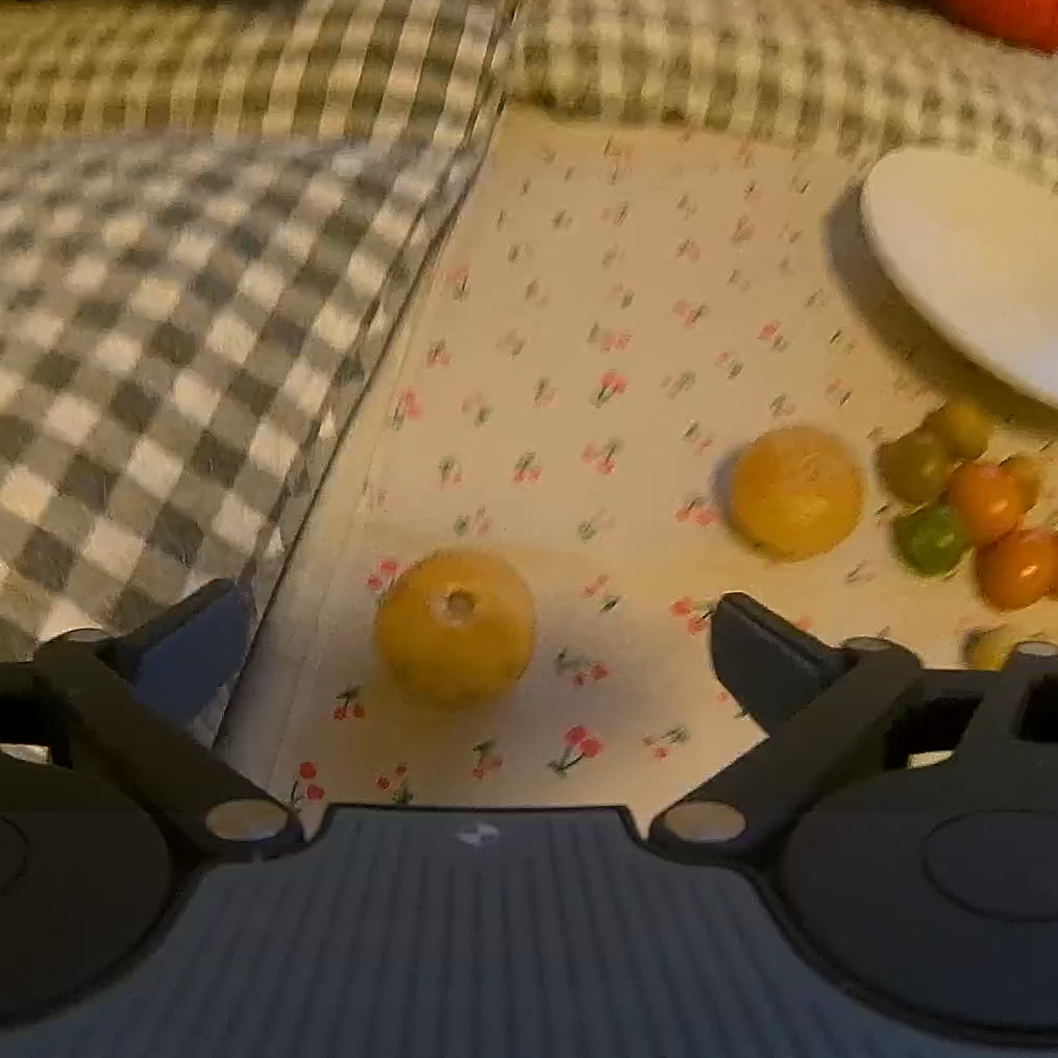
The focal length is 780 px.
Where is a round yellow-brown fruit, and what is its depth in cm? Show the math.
Position in the image: (457, 622)
Endpoints: (373, 629), (534, 629)
Span in the image = 534 − 373 = 161 px
True span ≈ 4.9 cm
Distance from the camera = focal length × true span ÷ span in the image = 780 × 4.9 ÷ 161 = 23.7 cm
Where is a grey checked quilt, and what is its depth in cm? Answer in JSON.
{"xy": [642, 20], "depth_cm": 43.1}
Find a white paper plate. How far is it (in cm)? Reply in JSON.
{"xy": [1024, 284], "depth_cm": 37.1}
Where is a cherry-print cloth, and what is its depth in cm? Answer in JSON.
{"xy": [636, 302], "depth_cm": 36.1}
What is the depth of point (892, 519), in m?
0.287
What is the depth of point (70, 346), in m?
0.247
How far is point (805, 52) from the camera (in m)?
0.428
